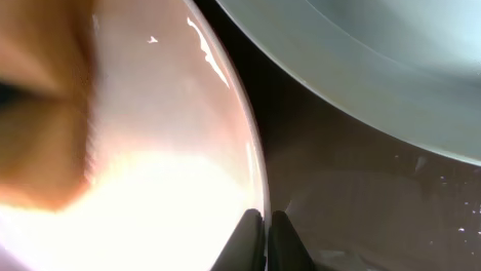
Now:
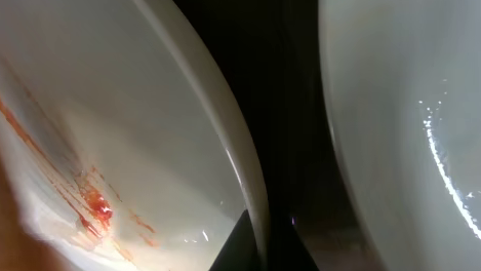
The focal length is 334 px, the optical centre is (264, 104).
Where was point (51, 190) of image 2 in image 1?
out of view
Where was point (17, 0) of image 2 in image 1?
out of view
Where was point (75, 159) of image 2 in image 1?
out of view
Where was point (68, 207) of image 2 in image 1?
out of view
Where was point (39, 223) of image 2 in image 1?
out of view
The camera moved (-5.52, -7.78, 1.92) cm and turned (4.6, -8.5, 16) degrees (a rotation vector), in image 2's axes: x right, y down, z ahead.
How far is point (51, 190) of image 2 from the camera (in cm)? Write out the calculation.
Match in image 1: out of view, so can't triangulate
Depth by eye ≈ 14.1 cm
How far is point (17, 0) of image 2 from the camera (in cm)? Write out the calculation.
Match in image 1: out of view, so can't triangulate
Depth by eye ≈ 10.3 cm
